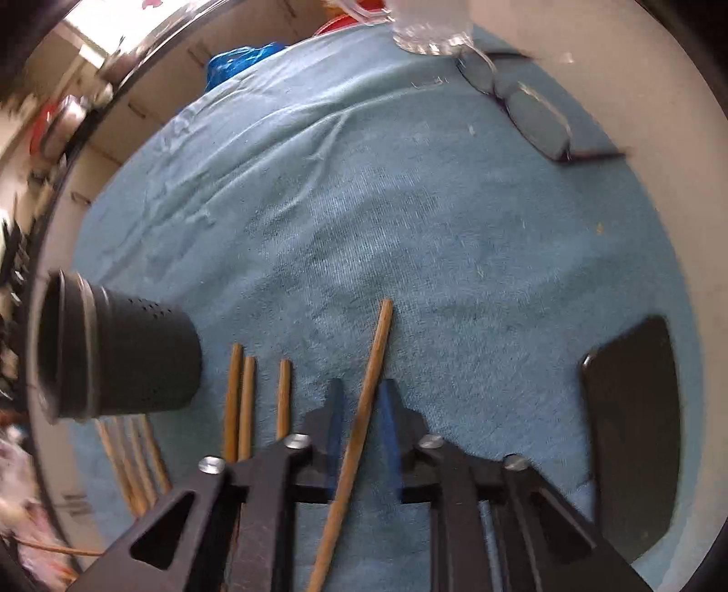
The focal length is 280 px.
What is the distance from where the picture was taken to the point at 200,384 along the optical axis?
0.158m

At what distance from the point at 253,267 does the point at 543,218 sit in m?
0.169

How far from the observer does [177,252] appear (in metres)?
0.186

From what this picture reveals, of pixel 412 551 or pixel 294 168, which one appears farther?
pixel 294 168

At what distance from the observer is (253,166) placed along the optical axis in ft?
0.584

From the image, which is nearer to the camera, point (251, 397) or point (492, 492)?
point (492, 492)

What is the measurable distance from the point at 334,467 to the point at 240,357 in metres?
0.102

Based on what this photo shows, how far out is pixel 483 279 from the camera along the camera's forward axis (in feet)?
0.409

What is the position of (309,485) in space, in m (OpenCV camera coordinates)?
(-0.013, 0.045, 0.064)

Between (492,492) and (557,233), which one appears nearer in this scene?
(492,492)

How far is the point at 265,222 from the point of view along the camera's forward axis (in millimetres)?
165

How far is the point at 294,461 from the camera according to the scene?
71 millimetres

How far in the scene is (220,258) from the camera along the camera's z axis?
0.170 meters

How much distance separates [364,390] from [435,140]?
0.151 meters

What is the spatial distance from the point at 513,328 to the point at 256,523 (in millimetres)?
125

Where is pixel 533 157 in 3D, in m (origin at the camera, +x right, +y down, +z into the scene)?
(0.105, -0.095, 0.126)

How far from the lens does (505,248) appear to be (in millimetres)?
124

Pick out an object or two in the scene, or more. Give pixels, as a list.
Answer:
- black phone (633, 428)
- cup (118, 360)
